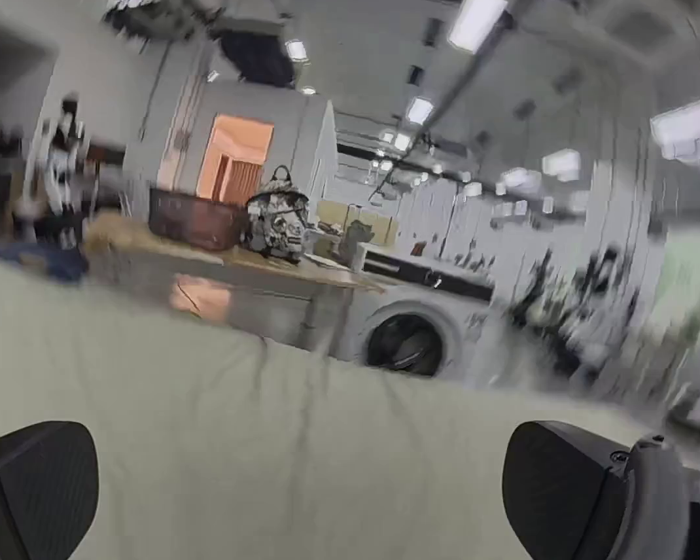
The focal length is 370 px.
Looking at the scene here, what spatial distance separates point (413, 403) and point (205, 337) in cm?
49.3

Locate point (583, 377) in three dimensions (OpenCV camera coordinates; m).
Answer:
(2.748, 1.177, 3.787)

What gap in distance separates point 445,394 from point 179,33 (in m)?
6.361

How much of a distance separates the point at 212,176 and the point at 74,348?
6.386 meters

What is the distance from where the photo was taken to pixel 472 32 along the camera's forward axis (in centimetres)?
353.6

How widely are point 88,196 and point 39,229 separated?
6.600 ft

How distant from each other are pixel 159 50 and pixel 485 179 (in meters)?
7.043

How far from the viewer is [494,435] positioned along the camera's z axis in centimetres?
73.9

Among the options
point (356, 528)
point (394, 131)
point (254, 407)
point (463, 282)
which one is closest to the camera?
point (356, 528)

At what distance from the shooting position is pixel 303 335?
1514mm

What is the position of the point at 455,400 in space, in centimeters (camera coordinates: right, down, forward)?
(26.6, 30.2, 89.1)

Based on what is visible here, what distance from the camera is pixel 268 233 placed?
1.261 m

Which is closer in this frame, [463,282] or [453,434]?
[453,434]

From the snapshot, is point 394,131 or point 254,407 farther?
point 394,131

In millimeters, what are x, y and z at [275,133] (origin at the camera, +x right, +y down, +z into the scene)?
(-1271, -2576, 6120)

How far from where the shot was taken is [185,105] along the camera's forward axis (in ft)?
18.015

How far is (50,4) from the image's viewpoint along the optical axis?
264.7 centimetres

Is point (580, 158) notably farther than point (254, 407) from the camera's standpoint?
Yes

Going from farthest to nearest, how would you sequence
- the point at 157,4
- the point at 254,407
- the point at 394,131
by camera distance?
the point at 394,131
the point at 157,4
the point at 254,407

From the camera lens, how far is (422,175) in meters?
7.792

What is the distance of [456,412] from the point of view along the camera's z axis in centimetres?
81.6

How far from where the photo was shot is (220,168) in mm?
6236

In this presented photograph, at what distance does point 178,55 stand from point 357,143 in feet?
13.630
